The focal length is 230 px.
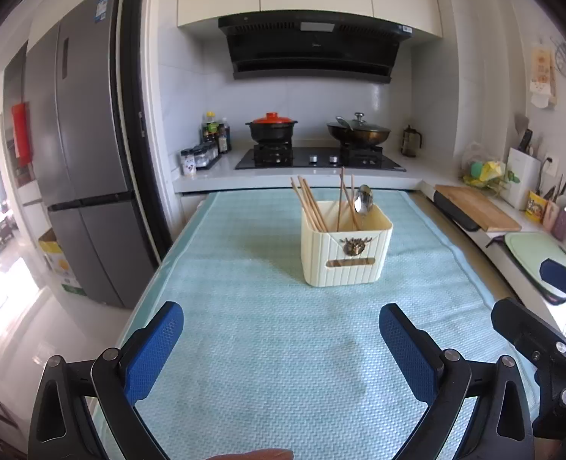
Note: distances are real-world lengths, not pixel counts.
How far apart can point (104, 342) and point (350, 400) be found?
4.917 ft

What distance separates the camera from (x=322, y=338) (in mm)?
344

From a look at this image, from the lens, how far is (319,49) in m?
0.930

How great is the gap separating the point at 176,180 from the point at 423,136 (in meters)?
1.306

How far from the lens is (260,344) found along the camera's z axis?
339 mm

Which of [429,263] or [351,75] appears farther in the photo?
[351,75]

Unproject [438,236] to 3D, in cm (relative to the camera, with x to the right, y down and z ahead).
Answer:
(45.9, 1.7, 58.3)

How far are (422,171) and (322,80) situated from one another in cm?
75.9

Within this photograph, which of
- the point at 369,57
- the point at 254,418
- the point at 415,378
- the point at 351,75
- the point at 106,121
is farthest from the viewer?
the point at 351,75

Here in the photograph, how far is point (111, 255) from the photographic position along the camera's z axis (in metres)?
1.012

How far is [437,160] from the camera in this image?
0.998 m

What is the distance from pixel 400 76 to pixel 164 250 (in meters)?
1.647

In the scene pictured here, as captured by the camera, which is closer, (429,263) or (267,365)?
(267,365)

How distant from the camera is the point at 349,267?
423 millimetres

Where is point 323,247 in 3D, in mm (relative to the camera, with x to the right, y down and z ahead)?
(70, 29, 395)

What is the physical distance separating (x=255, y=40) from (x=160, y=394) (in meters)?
1.345

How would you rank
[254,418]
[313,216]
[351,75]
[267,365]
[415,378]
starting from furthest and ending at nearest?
[351,75] > [313,216] > [267,365] > [254,418] > [415,378]

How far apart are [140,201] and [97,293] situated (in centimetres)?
95.5

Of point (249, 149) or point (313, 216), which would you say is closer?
point (313, 216)

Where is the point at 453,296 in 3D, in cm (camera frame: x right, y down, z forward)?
(36.6, 13.9, 38.8)

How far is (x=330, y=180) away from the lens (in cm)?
86.6

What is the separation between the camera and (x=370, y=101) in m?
1.198

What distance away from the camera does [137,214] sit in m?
0.883
